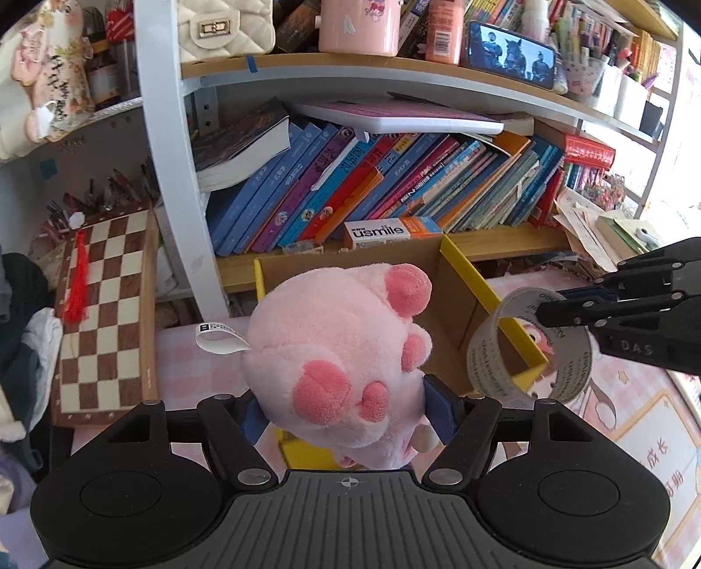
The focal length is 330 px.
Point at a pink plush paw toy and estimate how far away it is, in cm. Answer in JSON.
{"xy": [338, 363], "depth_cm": 10.8}
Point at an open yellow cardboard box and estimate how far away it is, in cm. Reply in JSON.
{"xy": [471, 280], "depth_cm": 35.6}
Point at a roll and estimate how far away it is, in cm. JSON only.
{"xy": [528, 346], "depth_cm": 27.6}
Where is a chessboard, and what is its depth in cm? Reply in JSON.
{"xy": [103, 307], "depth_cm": 30.6}
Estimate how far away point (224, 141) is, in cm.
39.2
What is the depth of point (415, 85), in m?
0.528
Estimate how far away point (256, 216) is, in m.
0.450
